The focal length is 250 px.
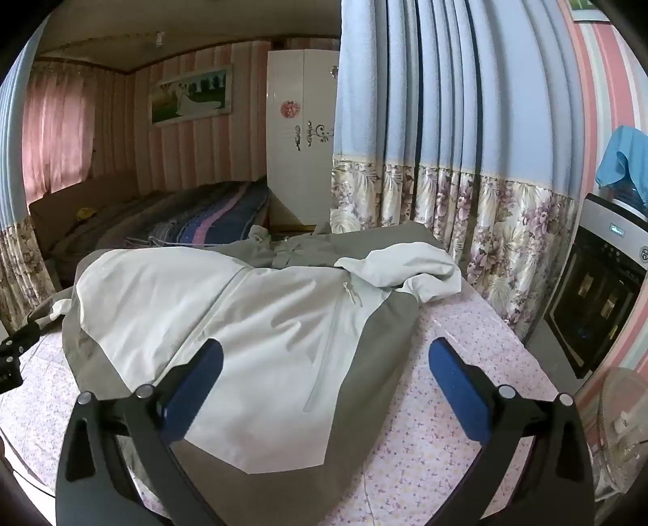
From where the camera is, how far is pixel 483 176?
58.1cm

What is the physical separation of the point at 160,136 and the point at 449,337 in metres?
3.869

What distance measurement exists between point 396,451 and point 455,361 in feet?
0.636

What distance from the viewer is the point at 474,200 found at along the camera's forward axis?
25.47 inches

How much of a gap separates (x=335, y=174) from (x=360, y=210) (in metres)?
0.129

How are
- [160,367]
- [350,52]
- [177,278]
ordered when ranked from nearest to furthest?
[160,367] → [177,278] → [350,52]

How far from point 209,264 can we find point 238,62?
3.411 m

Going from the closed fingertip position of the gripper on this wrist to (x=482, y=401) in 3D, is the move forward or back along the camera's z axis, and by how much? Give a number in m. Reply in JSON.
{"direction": "back", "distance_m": 0.070}

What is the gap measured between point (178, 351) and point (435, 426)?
0.322 metres

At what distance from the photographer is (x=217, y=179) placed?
3033 mm

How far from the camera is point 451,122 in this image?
21.29 inches

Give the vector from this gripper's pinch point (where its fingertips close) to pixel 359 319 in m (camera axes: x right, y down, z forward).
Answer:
(0.051, 0.045, 0.242)

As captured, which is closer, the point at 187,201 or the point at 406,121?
the point at 406,121

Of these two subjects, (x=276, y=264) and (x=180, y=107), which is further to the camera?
(x=180, y=107)

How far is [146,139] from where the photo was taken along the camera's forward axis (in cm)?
255.2

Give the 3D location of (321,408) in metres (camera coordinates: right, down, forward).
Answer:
(-0.004, 0.149, 0.230)

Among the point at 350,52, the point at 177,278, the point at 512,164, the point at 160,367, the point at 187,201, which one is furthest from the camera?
the point at 187,201

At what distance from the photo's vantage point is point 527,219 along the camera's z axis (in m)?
0.580

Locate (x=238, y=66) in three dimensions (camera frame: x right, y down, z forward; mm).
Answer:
(-1113, -2585, 2302)

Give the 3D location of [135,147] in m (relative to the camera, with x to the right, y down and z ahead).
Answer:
(-2.782, -1.741, 2.568)

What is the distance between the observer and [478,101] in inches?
19.86

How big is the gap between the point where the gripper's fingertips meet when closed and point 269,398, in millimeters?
166

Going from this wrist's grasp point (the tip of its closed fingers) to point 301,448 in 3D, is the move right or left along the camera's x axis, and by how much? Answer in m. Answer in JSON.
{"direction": "left", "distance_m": 0.023}

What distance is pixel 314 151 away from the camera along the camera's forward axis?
2.470 metres

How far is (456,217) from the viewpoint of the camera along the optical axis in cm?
66.8

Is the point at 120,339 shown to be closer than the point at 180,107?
Yes

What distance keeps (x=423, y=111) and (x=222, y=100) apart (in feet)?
10.044
